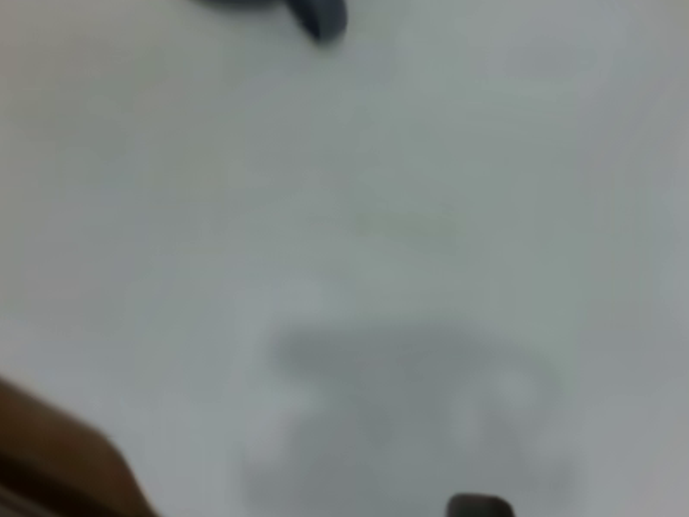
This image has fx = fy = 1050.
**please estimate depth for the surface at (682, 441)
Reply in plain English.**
The estimated depth of the surface at (682, 441) from the camera is 55.3 cm.

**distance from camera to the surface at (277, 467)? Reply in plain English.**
The distance from the camera to the surface at (277, 467) is 53.6 cm.

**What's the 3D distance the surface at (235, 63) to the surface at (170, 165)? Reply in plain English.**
The straight-line distance between the surface at (235, 63) and the surface at (170, 165) is 6.5 cm.

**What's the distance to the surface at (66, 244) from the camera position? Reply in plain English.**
The z-distance from the camera to the surface at (66, 244) is 54.1 cm.

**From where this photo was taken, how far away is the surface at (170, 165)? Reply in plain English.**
The range from the camera to the surface at (170, 165) is 54.9 cm.

